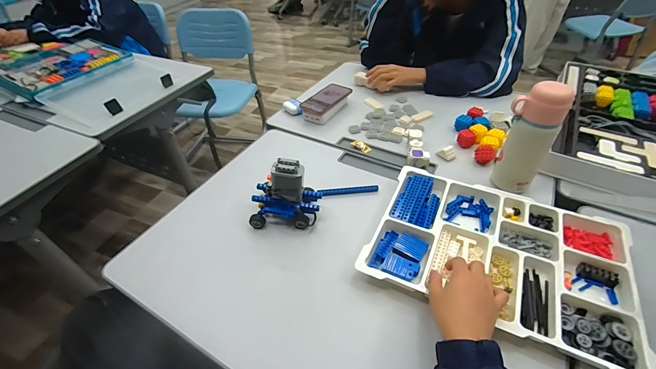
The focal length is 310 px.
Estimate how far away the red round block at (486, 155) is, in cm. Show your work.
Edges: (473, 155), (495, 155)
True span ≈ 4.9 cm
Apparent span = 495 - 473 = 22 px
Depth = focal length * true span / apparent span = 310 * 4.9 / 22 = 69.0 cm
